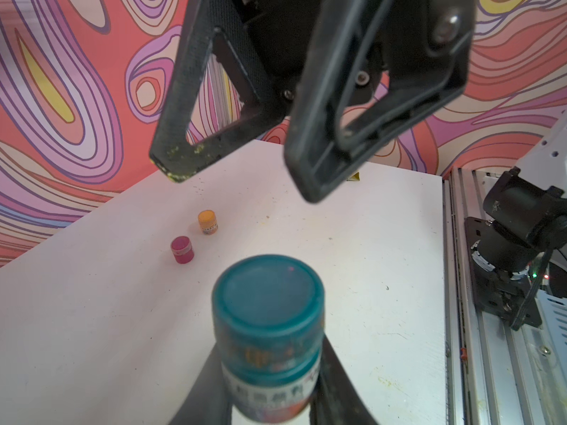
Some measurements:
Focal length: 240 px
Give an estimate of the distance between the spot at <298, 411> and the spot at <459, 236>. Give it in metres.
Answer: approx 0.505 metres
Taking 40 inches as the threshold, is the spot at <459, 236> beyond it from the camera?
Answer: No.
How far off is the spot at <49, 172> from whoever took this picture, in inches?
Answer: I'd say 17.6 inches.
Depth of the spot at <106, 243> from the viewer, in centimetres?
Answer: The camera is 44.6 centimetres from the spot at <106, 243>.
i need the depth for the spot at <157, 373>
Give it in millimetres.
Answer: Looks like 288 millimetres.
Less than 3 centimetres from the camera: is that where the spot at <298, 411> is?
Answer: No.
